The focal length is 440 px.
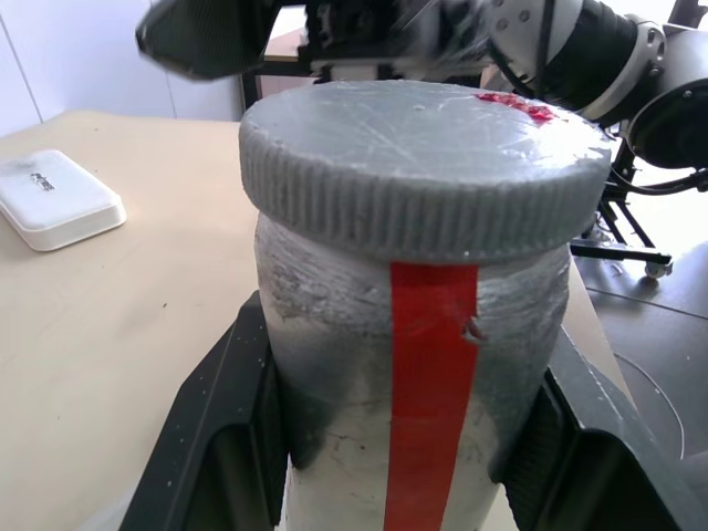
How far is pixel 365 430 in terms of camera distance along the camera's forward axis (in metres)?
0.061

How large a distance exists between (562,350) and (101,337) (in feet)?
1.039

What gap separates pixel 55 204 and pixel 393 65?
0.385 metres

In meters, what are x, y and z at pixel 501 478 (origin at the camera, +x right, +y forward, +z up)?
(0.024, 0.071, -0.035)

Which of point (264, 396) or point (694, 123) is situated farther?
point (694, 123)

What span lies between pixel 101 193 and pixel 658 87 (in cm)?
46.9

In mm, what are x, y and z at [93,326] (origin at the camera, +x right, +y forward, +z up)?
(-187, 312, -43)

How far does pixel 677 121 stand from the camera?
25.1 centimetres

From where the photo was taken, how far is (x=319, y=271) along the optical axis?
5.5cm

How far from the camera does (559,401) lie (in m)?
0.060

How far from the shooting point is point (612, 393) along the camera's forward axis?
0.061m

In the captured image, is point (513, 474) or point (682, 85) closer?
point (513, 474)

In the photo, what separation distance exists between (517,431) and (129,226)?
1.441ft

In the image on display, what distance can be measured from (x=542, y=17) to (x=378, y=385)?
0.789 feet

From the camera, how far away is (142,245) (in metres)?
0.397

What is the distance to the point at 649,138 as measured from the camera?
10.32 inches

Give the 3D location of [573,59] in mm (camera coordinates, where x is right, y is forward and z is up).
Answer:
(122, 240, 116)

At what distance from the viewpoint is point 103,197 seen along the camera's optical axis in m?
0.428

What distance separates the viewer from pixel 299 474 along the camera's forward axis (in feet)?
0.246

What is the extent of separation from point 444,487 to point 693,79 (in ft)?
0.925

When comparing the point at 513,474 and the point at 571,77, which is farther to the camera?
the point at 571,77
